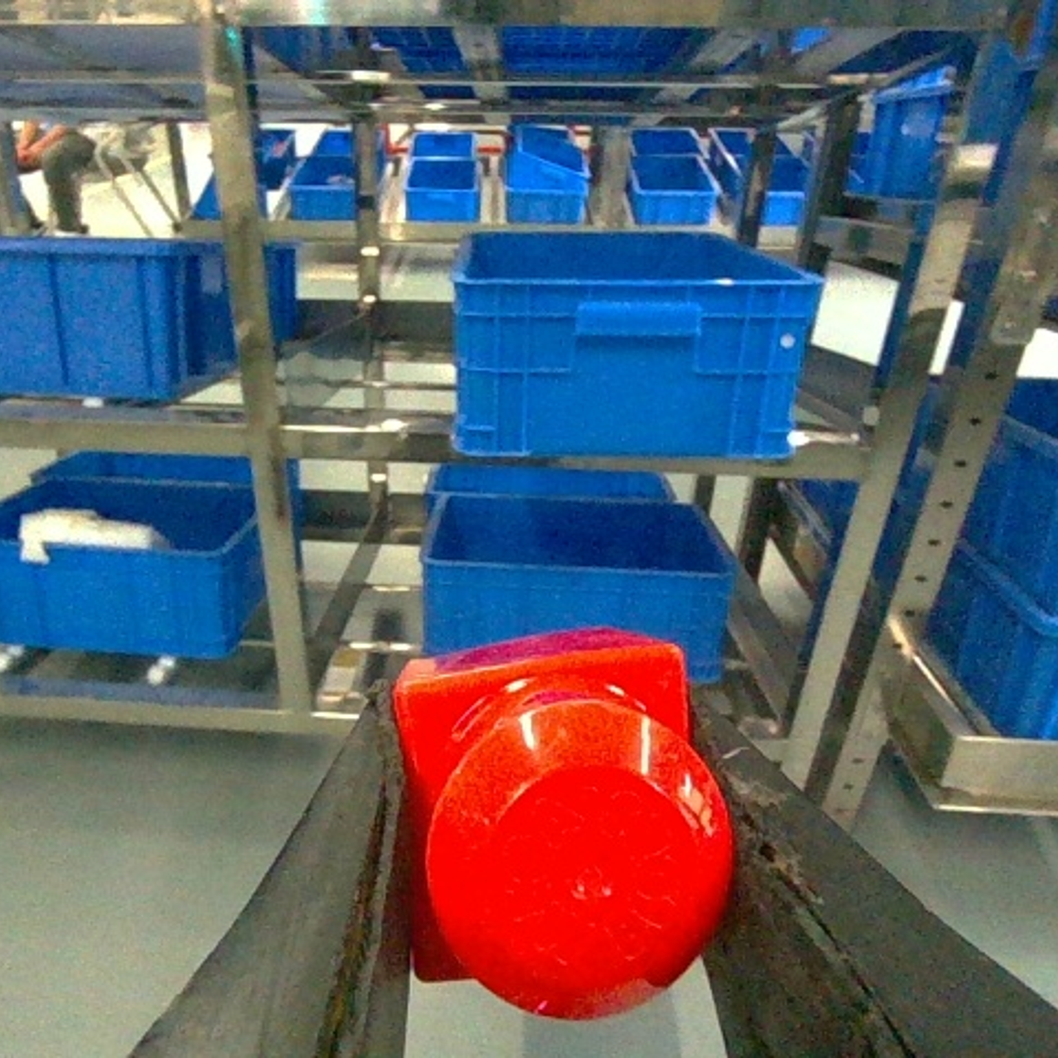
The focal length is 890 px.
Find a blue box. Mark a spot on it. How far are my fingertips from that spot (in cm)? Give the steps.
Where the fingertips would meet: at (526, 752), depth ≈ 10.1 cm
Blue box: at (602, 342), depth ≈ 78.3 cm
Forward = object depth - fingertip depth = 78.3 - 10.1 = 68.2 cm
Right of the fingertips ≈ 12.9 cm
Down from the fingertips ≈ -20.9 cm
Total distance = √(forward² + right² + down²) = √(68.2² + 12.9² + (-20.9)²) = 72.5 cm
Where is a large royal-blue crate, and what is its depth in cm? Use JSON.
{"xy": [181, 600], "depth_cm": 124.4}
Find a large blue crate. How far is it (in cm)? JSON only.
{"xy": [1048, 677], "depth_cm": 96.8}
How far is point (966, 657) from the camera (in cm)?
109.9
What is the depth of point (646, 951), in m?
0.07
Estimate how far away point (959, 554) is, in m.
1.09
